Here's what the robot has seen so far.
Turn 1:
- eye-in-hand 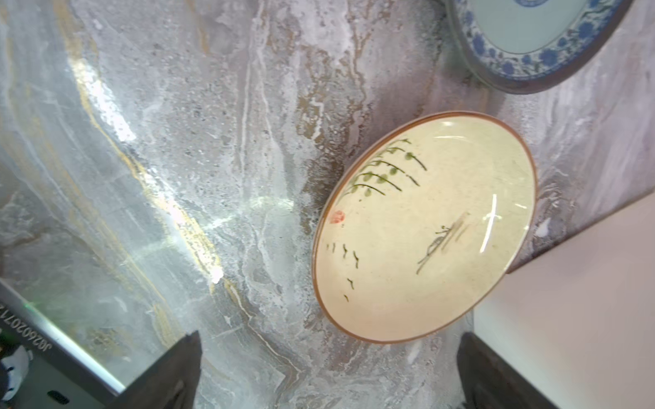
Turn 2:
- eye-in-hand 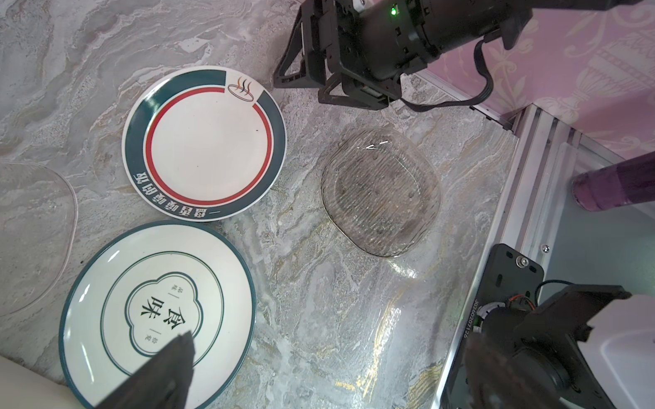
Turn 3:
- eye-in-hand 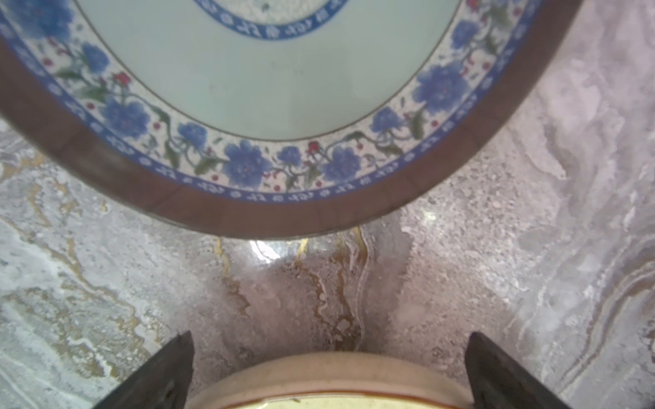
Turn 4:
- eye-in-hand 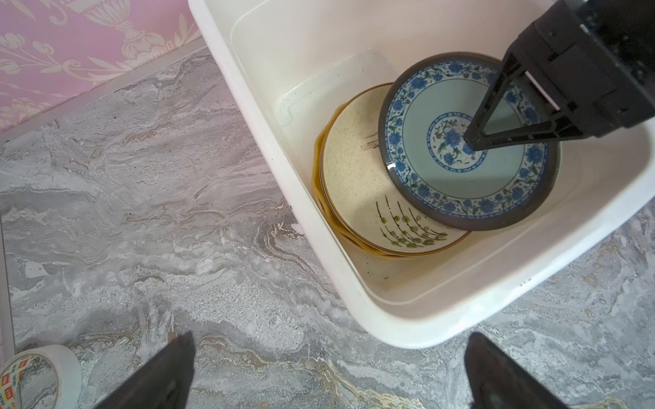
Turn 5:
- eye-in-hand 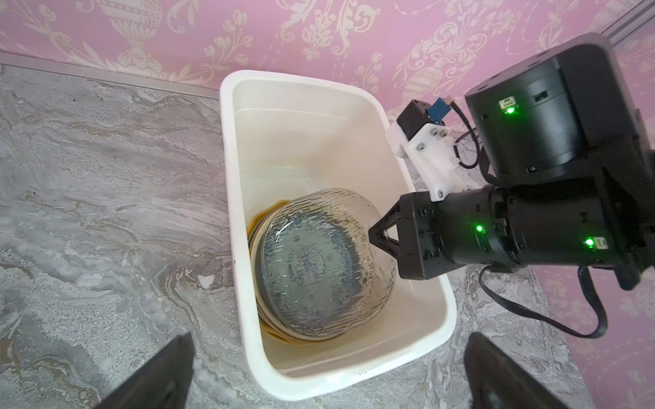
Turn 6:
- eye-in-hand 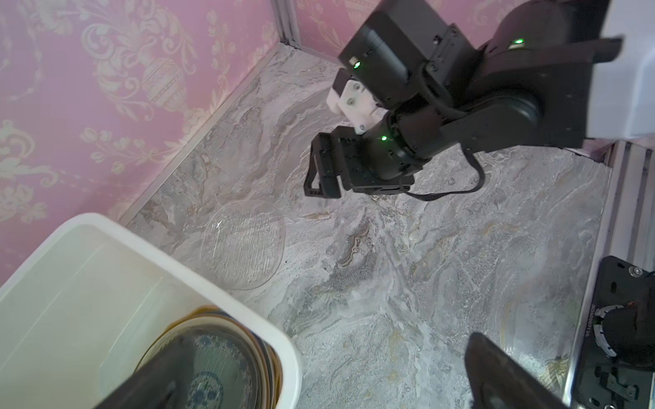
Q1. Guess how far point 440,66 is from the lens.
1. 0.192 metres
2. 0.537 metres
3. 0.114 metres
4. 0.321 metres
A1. 1.

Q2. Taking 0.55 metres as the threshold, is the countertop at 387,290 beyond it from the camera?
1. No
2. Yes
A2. 1.

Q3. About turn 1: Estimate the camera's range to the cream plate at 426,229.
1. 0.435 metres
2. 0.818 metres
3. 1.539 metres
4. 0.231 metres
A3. 4.

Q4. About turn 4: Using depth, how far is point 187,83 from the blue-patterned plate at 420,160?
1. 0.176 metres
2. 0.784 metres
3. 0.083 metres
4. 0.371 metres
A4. 4.

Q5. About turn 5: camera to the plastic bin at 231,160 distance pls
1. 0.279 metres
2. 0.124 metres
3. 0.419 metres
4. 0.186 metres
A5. 1.

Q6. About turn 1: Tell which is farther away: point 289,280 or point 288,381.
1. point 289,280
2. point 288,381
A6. 2.

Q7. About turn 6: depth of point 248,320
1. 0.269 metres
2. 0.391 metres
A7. 1.

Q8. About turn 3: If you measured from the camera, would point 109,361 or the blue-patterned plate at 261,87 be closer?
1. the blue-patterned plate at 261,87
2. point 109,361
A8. 1.

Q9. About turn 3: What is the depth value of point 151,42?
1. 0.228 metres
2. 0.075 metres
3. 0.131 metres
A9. 2.

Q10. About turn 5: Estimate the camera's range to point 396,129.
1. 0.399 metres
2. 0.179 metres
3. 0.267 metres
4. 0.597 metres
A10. 3.

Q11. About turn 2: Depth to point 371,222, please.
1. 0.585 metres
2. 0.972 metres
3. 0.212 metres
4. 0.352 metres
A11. 4.

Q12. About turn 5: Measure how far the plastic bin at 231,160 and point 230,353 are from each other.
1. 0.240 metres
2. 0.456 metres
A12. 1.

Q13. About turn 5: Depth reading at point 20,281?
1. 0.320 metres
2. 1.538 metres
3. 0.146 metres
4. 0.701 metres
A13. 1.

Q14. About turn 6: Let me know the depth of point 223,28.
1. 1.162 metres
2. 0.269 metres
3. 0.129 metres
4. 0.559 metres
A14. 4.

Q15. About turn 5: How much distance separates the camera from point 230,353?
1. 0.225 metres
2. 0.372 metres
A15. 2.

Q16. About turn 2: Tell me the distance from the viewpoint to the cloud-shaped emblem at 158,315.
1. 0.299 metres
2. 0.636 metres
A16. 1.

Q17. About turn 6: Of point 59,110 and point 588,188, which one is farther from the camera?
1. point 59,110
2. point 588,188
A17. 2.

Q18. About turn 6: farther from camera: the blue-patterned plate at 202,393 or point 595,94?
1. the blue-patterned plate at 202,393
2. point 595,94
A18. 1.

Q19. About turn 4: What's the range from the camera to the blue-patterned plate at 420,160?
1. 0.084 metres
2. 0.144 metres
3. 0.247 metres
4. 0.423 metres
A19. 3.

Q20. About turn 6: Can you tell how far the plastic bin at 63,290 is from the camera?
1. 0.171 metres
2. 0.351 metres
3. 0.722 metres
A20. 2.

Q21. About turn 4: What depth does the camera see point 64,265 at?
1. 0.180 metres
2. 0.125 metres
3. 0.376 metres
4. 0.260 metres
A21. 3.

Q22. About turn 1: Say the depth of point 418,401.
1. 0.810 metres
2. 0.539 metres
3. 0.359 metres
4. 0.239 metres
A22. 3.

